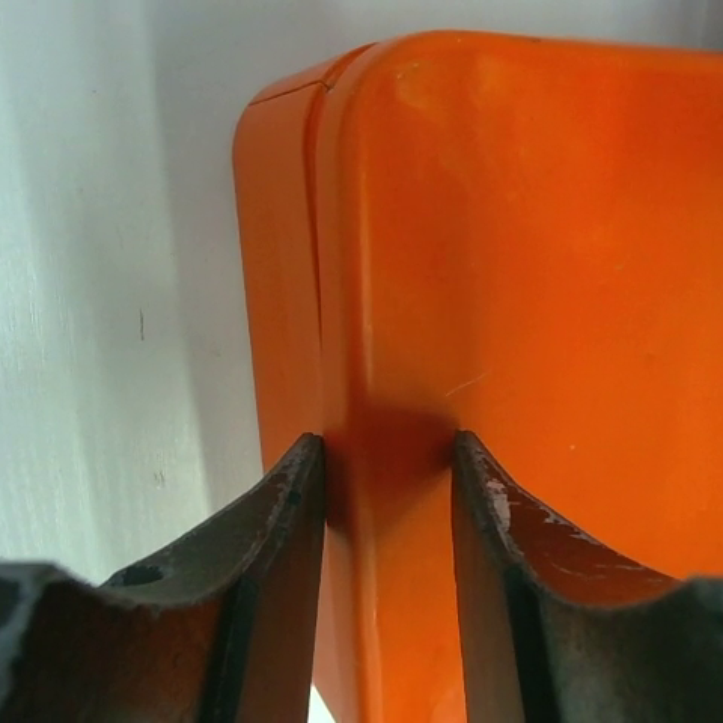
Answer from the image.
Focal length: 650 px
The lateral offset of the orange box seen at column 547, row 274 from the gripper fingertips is 3.6 centimetres to the right.
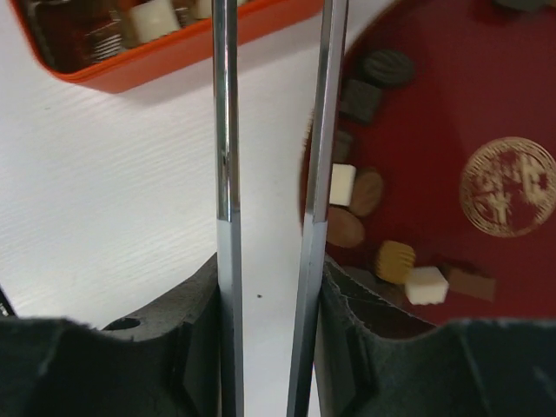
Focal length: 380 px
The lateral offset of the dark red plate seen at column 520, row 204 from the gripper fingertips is 17.7 centimetres to the right.
